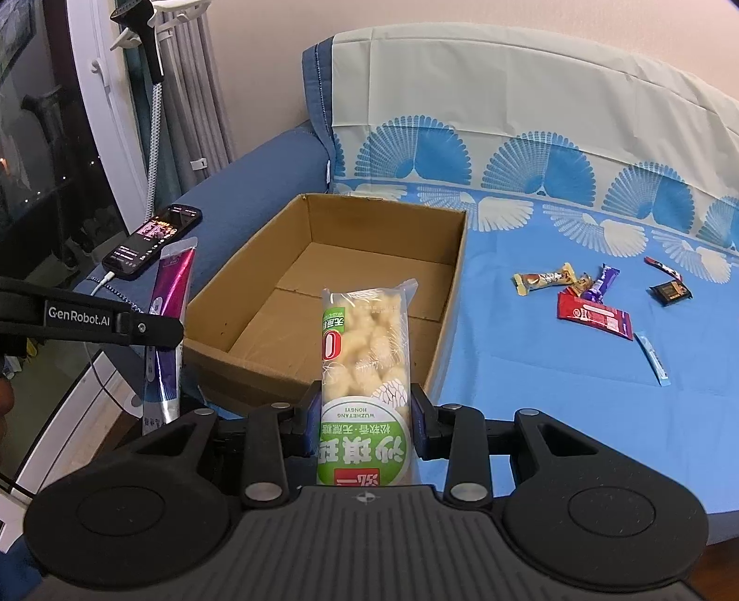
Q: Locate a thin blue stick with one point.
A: [653, 358]
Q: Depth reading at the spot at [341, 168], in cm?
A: 81.9 centimeters
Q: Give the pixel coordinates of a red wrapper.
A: [594, 316]
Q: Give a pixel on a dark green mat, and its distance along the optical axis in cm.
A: not found
